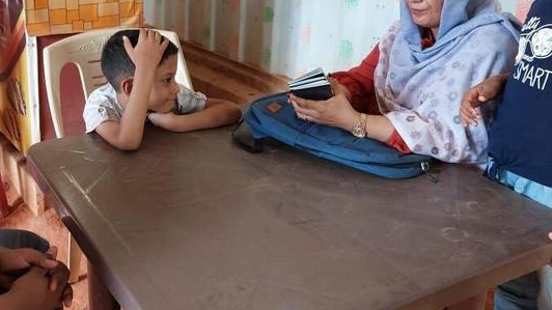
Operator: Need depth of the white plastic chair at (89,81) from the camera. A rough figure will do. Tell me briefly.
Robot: The z-distance from the camera to the white plastic chair at (89,81) is 2.4 m.
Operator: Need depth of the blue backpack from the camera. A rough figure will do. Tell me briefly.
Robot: The z-distance from the camera to the blue backpack is 1.6 m.
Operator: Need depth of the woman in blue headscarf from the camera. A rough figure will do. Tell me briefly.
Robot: The z-distance from the camera to the woman in blue headscarf is 1.8 m.
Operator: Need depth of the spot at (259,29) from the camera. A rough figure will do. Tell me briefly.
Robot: The z-distance from the camera to the spot at (259,29) is 3.2 m.
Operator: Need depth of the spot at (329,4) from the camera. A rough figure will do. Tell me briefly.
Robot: The z-distance from the camera to the spot at (329,4) is 2.8 m.
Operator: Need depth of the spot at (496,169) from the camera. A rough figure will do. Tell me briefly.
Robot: The z-distance from the camera to the spot at (496,169) is 1.7 m.
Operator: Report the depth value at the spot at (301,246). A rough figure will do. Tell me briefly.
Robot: Relative to the camera, the spot at (301,246) sits at a depth of 1.4 m.
